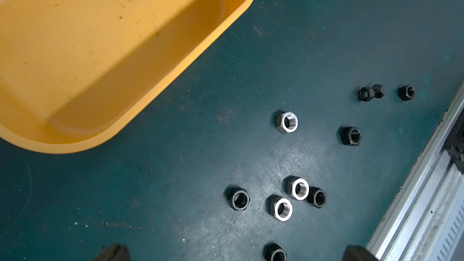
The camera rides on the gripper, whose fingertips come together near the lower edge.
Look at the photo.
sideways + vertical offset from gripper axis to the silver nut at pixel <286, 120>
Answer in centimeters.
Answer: right: 6.3 and down: 3.1
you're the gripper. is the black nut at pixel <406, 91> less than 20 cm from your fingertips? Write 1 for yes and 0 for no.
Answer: 0
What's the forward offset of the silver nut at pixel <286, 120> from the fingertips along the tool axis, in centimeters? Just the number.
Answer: 19.8
